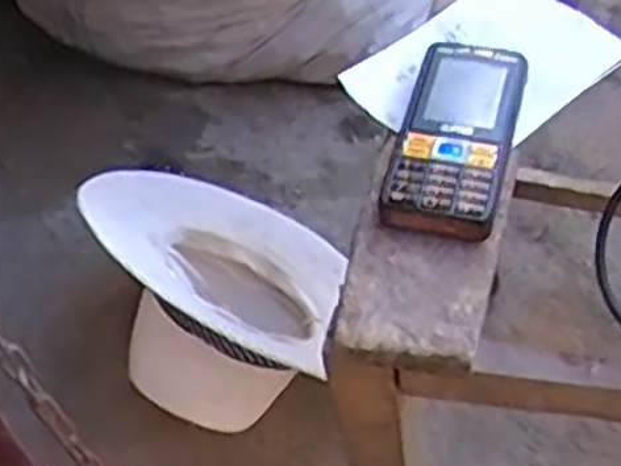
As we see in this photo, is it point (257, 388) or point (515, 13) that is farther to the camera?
point (257, 388)

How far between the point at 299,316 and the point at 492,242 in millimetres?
482

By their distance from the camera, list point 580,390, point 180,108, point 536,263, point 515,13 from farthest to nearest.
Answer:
point 180,108, point 536,263, point 515,13, point 580,390

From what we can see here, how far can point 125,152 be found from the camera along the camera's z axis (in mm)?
1169

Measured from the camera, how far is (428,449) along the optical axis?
0.842 meters

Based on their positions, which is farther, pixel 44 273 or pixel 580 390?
pixel 44 273

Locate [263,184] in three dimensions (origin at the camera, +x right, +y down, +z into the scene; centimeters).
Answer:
(-5.2, -5.4, 110.7)

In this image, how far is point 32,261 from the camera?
1057mm

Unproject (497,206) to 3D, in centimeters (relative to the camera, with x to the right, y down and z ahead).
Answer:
(9.2, -1.3, 48.0)

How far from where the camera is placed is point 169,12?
3.605 feet

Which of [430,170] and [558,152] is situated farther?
[558,152]

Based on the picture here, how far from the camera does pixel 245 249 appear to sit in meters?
0.965

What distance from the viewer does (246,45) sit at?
111.6cm

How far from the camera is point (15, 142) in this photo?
1194mm

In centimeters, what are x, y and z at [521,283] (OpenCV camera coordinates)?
(20.9, 5.0, 96.0)

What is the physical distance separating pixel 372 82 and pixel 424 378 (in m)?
0.177

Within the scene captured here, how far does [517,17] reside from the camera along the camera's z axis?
57.8cm

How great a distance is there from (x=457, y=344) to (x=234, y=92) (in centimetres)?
78.2

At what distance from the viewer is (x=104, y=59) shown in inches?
46.14

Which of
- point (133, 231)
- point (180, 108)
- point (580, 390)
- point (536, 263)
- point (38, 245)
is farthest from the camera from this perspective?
point (180, 108)

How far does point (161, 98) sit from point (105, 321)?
305mm

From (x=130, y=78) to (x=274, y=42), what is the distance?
20.8cm

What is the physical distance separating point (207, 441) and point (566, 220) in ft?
1.342
